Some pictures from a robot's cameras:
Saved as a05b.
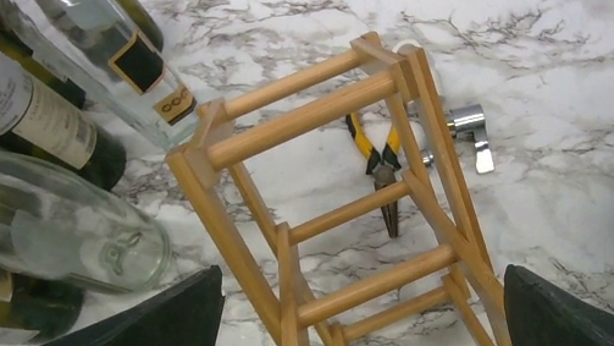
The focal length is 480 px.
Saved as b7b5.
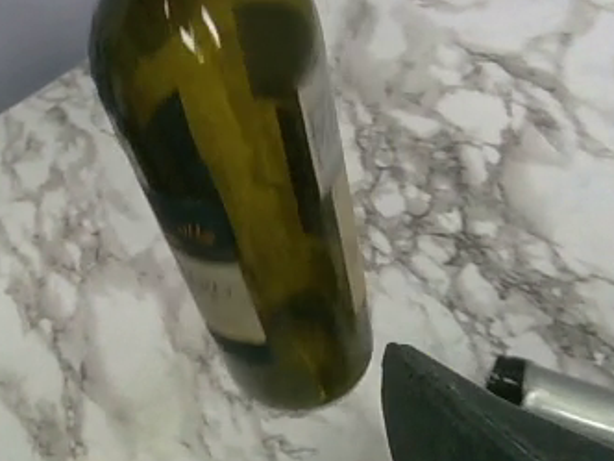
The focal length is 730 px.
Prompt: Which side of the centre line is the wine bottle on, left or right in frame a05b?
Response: left

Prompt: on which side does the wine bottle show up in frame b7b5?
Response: left

